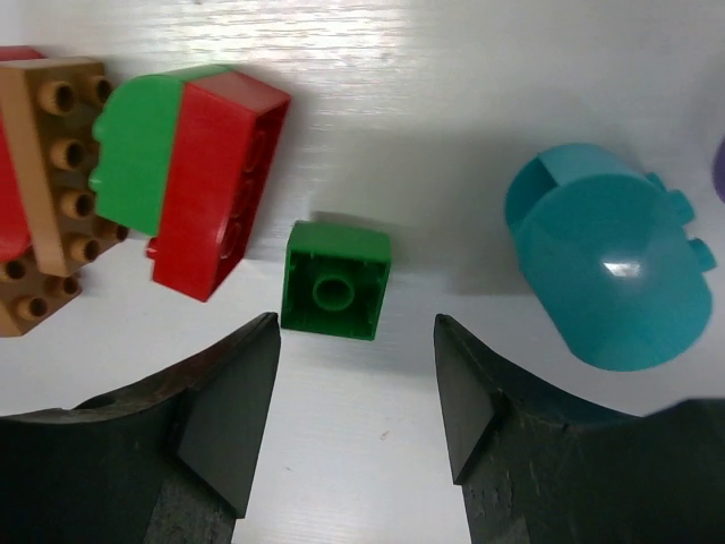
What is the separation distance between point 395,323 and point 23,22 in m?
0.16

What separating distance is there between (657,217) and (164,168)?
12.7 cm

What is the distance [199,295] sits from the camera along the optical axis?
139 millimetres

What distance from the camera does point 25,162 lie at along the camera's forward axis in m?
0.12

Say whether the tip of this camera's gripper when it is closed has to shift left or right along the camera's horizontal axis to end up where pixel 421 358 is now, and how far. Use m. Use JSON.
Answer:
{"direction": "right", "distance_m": 0.026}

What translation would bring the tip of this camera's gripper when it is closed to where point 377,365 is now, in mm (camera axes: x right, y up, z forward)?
(8, -20, 33)

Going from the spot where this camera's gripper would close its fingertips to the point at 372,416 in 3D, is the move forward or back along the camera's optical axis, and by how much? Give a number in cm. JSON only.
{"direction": "forward", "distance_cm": 4.7}

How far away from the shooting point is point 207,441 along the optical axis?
88 mm

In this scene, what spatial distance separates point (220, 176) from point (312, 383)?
0.10 meters

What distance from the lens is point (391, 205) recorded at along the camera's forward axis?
149 mm

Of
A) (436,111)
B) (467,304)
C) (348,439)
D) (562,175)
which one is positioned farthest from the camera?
(348,439)

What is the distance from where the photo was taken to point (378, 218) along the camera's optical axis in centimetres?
15.1

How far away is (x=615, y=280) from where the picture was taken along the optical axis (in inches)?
4.53

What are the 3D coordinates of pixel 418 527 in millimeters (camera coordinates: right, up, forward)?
(24, -135, 230)

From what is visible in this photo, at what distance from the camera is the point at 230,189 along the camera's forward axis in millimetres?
120

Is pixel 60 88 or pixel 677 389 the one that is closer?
pixel 60 88

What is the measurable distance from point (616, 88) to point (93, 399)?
0.15 metres

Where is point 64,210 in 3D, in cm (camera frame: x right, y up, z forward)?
(-9.4, 1.8, 13.5)

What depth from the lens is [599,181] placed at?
0.344 feet

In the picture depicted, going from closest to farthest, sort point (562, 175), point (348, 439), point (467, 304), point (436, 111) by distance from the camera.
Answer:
point (562, 175)
point (436, 111)
point (467, 304)
point (348, 439)

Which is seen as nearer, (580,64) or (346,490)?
(580,64)

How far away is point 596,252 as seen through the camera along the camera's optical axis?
0.11 metres

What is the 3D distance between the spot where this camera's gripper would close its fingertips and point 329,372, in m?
0.05

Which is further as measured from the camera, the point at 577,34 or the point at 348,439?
the point at 348,439

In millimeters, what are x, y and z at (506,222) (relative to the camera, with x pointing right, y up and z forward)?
(44, 15, 144)

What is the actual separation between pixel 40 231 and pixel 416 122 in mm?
121

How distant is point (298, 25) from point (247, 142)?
0.135 feet
